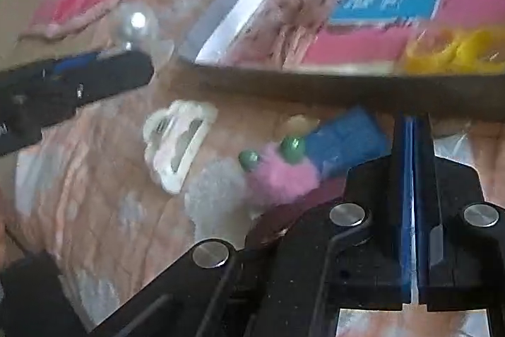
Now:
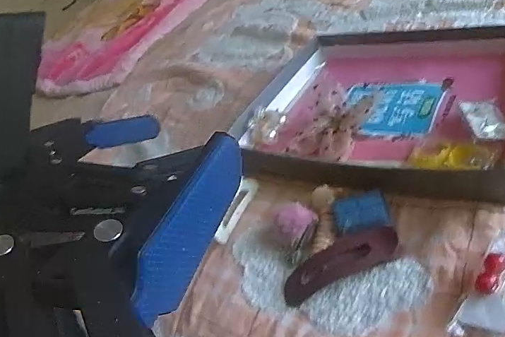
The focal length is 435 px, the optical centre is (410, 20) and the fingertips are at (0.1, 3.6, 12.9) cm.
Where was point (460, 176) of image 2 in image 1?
[475, 83]
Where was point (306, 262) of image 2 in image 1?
[266, 218]
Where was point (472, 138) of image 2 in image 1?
[494, 20]
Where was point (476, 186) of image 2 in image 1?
[499, 97]
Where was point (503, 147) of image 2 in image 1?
out of view
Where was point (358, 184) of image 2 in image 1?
[336, 101]
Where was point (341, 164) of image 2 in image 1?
[304, 74]
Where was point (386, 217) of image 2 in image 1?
[378, 151]
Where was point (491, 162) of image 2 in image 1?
out of view
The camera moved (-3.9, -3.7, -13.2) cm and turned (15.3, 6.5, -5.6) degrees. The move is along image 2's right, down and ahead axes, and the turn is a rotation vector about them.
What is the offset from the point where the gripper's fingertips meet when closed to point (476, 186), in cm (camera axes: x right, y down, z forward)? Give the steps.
Match in image 1: (499, 97)
Lens distortion: too large to triangulate
Depth ~ 32.2 cm
Right of the camera ~ 5.2 cm
Down from the camera ~ 13.1 cm
From the fingertips = (right, down, depth) - fingertips = (5.2, 13.1, 32.2) - (0.1, 3.6, 12.9) = (5.1, 9.5, 19.3) cm
Between the fingers? no
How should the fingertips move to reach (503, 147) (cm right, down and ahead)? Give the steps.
Match in image 1: out of view, so can't triangulate
Depth ~ 35.7 cm
Right of the camera ~ 7.9 cm
Down from the camera ~ 11.0 cm
From the fingertips = (right, down, depth) - fingertips = (7.9, 11.0, 35.7) - (0.1, 3.6, 12.9) = (7.8, 7.4, 22.8) cm
Between the fingers? no
